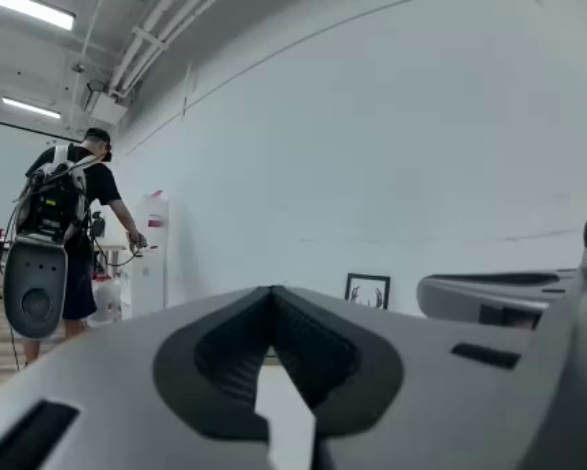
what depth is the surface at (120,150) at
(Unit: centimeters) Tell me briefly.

From the viewpoint of this photo, the surface at (120,150) is 246.5 cm away.

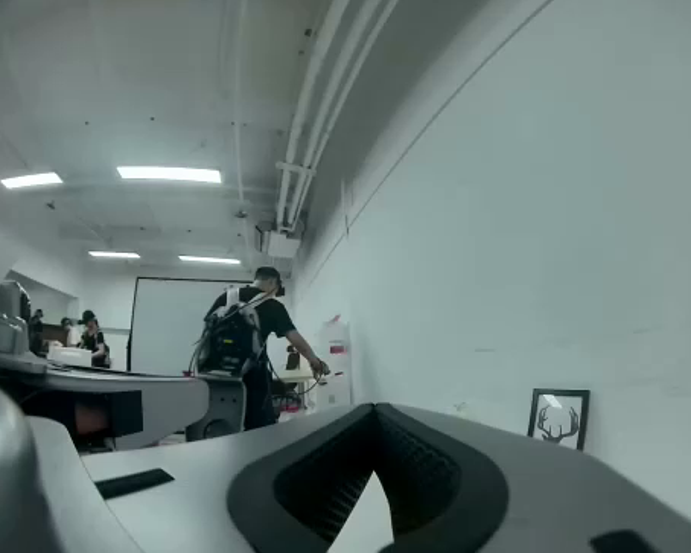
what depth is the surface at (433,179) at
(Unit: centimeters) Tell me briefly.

From the viewpoint of this photo, the surface at (433,179) is 99.0 cm away.

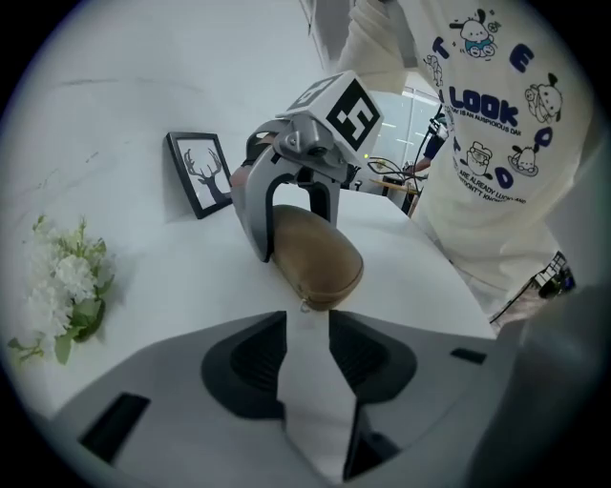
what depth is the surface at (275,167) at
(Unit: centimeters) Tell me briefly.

From the viewpoint of this photo, the surface at (275,167) is 12.0 cm away.

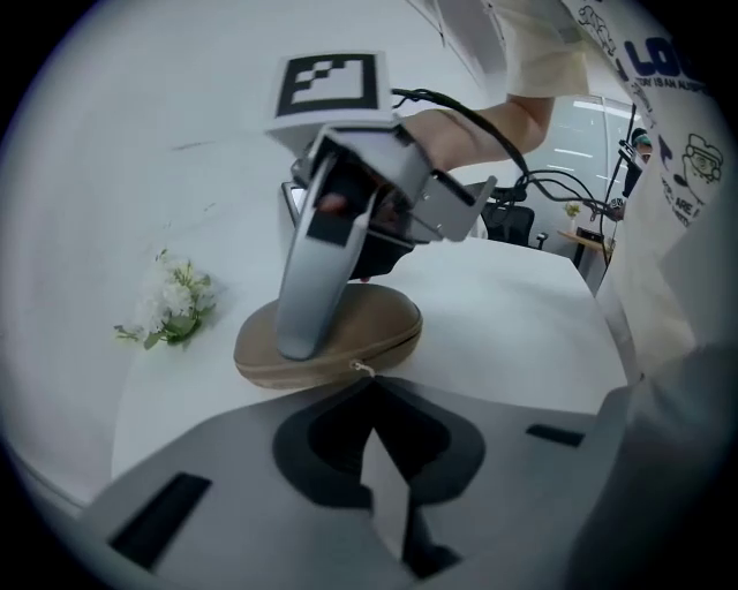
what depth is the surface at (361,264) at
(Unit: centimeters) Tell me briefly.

From the viewpoint of this photo, the surface at (361,264) is 17.3 cm away.

